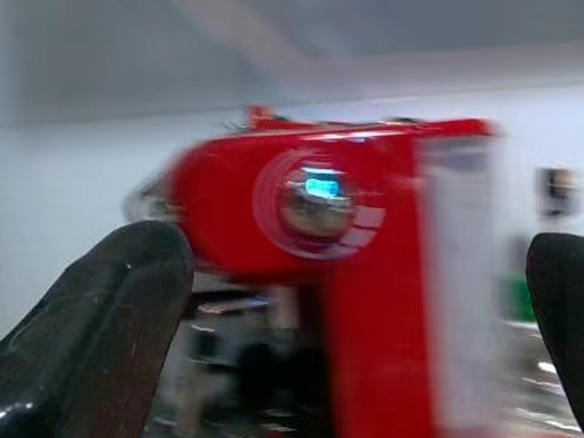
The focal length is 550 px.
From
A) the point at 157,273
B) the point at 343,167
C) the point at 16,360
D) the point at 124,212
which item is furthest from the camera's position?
the point at 124,212

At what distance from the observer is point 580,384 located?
8.1 cm

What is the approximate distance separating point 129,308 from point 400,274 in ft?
1.035

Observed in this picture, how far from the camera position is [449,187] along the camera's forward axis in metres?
0.378

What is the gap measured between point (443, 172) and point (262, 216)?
13.0cm

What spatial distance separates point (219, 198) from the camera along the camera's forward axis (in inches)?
14.51

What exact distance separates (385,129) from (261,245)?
0.116 metres

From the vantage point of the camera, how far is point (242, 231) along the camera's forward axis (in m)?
0.368

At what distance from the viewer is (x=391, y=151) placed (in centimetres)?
36.8

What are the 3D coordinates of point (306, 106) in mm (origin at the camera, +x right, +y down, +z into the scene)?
(16, -121, 583)

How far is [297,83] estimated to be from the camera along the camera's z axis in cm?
58.2

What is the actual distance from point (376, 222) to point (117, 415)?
310 millimetres

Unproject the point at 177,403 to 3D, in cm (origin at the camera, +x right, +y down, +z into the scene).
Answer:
(-8.5, 13.8, 41.5)

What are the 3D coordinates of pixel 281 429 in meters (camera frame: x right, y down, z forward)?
(-0.008, 0.163, 0.430)

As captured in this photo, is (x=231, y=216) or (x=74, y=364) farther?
(x=231, y=216)

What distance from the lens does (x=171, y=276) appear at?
89 mm

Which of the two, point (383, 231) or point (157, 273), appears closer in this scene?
point (157, 273)

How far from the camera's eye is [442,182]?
376 millimetres

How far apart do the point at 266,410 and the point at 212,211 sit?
19.0cm

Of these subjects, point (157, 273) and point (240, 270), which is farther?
point (240, 270)

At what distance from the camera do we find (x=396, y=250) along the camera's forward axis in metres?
0.371

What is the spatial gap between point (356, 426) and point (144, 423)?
32.2 centimetres

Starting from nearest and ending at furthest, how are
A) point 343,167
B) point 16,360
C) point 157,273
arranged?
1. point 16,360
2. point 157,273
3. point 343,167
